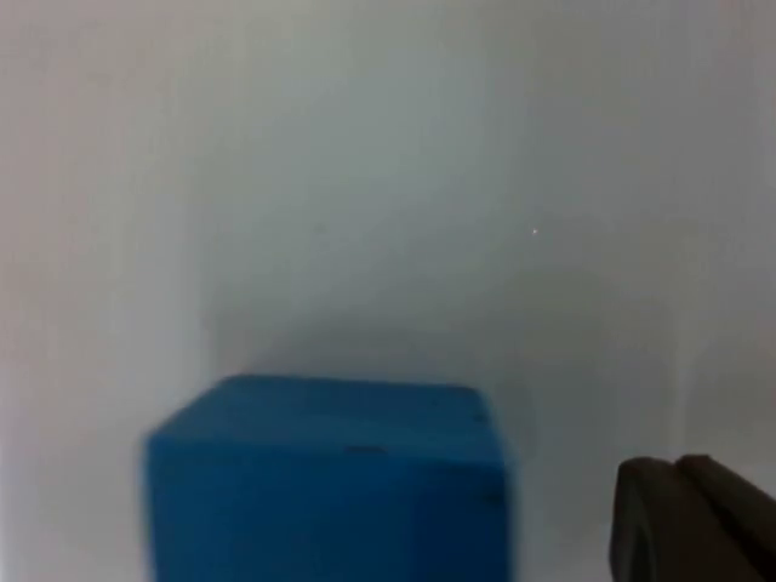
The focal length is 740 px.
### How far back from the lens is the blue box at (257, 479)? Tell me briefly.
It's 0.101 metres away.

